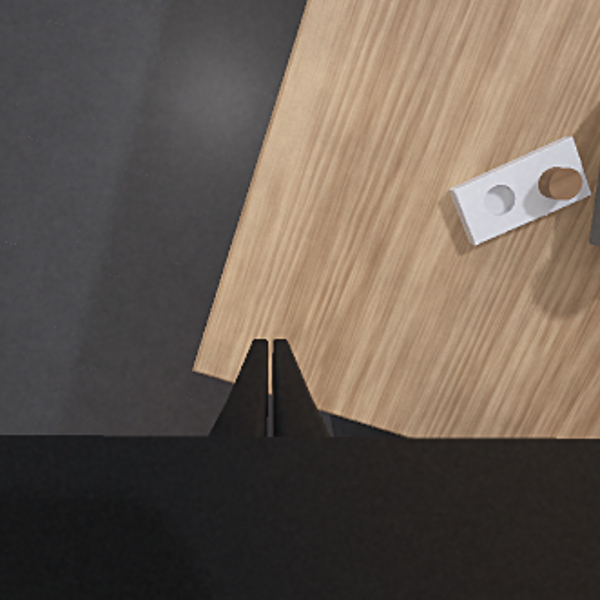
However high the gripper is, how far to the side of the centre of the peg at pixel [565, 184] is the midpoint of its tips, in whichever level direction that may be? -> 142 millimetres
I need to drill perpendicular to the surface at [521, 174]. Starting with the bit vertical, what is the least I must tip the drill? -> 1°
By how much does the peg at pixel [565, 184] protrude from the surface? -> 11 millimetres
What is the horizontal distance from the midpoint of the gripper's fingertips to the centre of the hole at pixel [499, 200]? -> 115 millimetres
